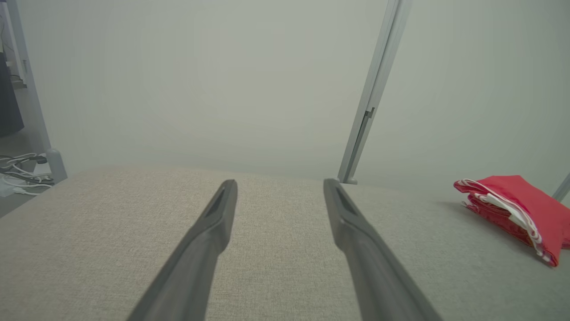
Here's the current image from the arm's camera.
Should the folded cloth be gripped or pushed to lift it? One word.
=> Gripped
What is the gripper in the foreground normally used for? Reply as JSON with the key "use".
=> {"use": "grasping and holding objects"}
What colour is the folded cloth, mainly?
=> The folded cloth is mainly red.
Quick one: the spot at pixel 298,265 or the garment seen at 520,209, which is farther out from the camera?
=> garment seen at 520,209
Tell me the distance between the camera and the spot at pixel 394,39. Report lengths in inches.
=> 24.1
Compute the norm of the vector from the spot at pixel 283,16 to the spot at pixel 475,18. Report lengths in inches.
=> 22.7
